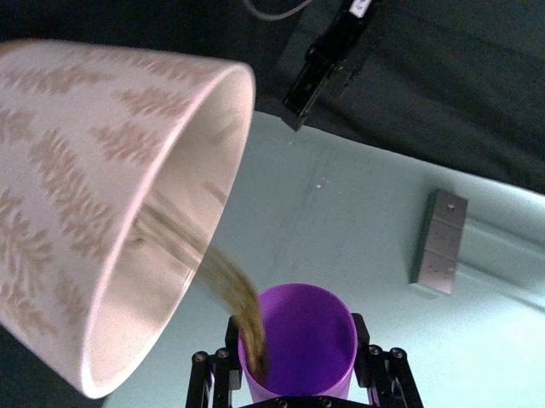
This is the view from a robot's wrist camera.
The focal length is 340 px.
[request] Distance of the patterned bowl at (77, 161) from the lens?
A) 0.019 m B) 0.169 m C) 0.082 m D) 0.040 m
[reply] C) 0.082 m
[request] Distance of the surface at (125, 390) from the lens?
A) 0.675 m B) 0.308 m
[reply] A) 0.675 m
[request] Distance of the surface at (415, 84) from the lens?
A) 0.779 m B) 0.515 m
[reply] A) 0.779 m
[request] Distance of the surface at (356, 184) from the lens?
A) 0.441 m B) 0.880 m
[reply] B) 0.880 m
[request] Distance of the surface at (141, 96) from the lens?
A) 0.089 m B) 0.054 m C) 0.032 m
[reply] A) 0.089 m
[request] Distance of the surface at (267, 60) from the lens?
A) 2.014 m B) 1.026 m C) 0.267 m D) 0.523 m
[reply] D) 0.523 m
